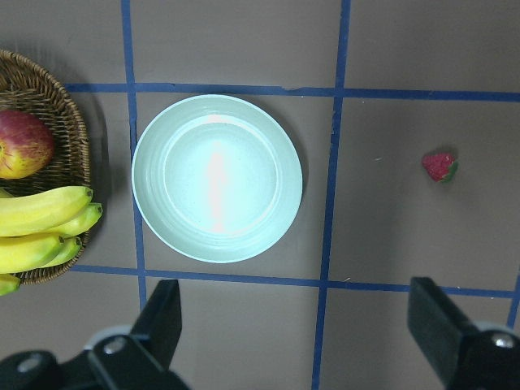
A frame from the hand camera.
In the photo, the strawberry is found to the right of the gripper.
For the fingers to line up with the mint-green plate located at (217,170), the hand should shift 0.076 meters to the left.
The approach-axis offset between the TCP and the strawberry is 0.264 meters.
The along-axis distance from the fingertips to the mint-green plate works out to 0.297 meters.
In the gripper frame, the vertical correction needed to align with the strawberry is 0.016 meters up.
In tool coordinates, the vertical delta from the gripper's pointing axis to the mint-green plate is 0.006 meters up.
